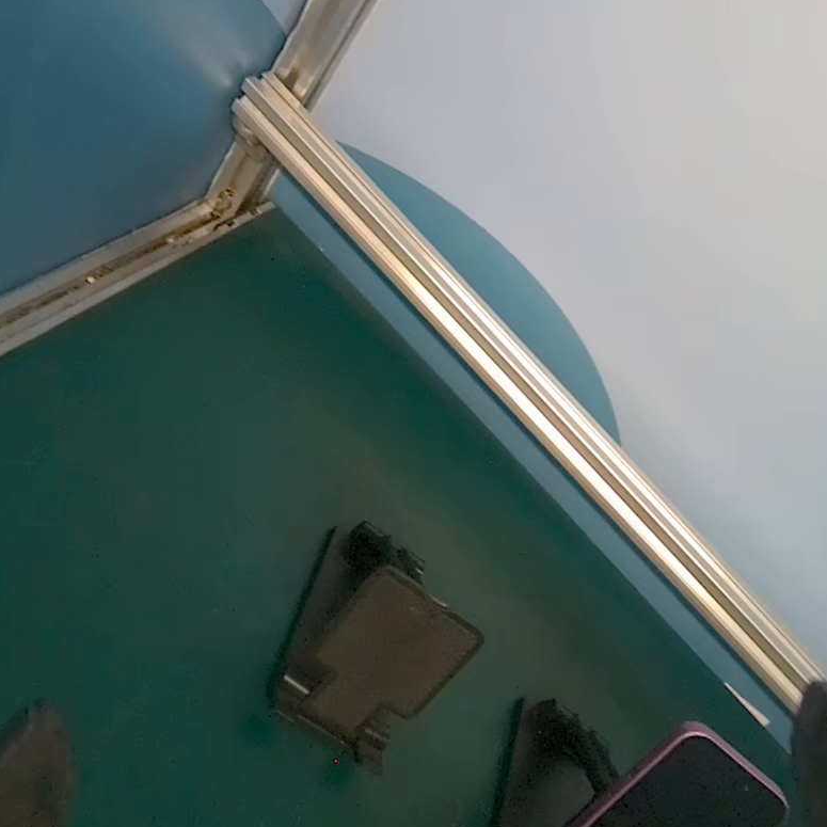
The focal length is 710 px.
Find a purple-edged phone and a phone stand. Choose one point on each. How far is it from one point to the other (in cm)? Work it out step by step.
Purple-edged phone: at (672, 824), depth: about 34.8 cm
Phone stand: at (374, 651), depth: about 36.1 cm
Offset across the image: about 16.3 cm
Depth offset = 36.1 - 34.8 = 1.3 cm
Distance = sqrt(offset across the image^2 + depth offset^2) = sqrt(16.3^2 + 1.3^2) = 16.4 cm
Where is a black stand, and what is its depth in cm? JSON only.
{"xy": [559, 770], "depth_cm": 45.5}
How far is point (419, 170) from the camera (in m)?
0.545
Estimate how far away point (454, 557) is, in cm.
50.9
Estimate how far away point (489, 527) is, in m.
0.545
